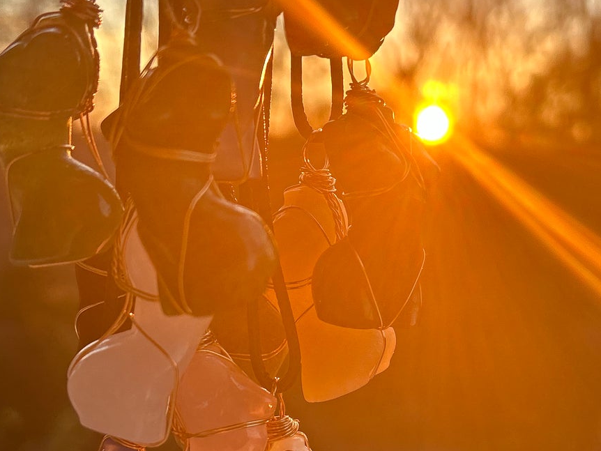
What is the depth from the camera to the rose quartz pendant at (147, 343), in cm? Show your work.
Edges: (132, 213), (145, 446)
Physical size parallel to the image plane ≈ 4.1 cm
Size in the image = sqrt((145 - 132)^2 + (446 - 213)^2) = 233 px
Focal length ≈ 1050 px
Depth = focal length * physical size / size in the image = 1050 * 4.1 / 233 = 18.5 cm
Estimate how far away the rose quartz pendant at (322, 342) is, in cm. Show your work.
Edges: (304, 183), (344, 396)
Physical size parallel to the image plane ≈ 4.8 cm
Size in the image = sqrt((344 - 304)^2 + (396 - 183)^2) = 217 px
Depth = focal length * physical size / size in the image = 1050 * 4.8 / 217 = 23.2 cm
